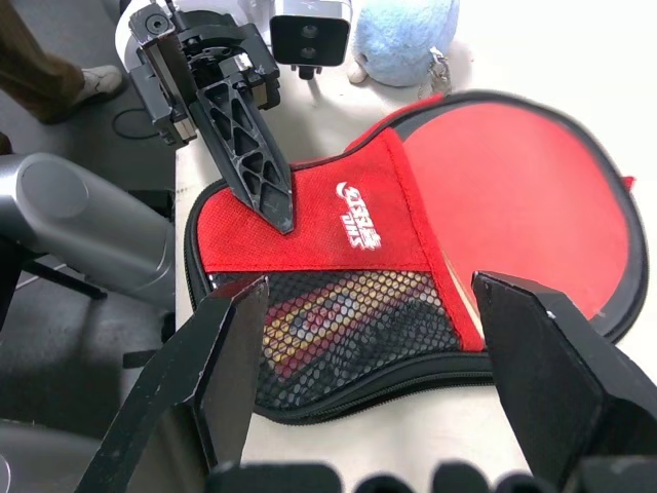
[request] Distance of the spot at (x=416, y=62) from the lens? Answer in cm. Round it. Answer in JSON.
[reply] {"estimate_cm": 27}
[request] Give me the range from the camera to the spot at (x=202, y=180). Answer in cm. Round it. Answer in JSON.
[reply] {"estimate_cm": 24}
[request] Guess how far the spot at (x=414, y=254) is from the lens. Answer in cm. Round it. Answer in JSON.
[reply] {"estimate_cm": 21}
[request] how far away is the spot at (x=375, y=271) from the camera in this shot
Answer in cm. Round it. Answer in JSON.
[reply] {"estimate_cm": 20}
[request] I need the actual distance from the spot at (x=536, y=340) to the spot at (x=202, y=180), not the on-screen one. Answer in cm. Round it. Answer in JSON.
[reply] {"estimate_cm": 21}
